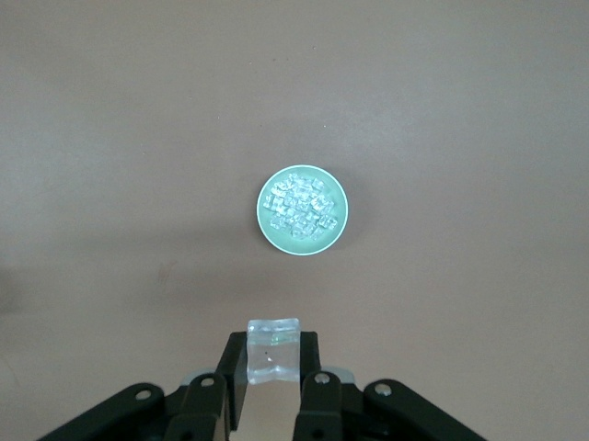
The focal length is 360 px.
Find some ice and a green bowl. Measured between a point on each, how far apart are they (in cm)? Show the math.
Ice: at (272, 339), depth ~ 14.4 cm
Green bowl: at (299, 247), depth ~ 55.3 cm
Difference across the image ~ 1.6 cm
Depth difference = 55.3 - 14.4 = 40.9 cm
Distance = sqrt(difference across the image**2 + depth difference**2) = sqrt(1.6**2 + 40.9**2) = 40.9 cm
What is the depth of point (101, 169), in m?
0.578
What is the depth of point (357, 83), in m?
0.549
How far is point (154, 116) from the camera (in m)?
0.563
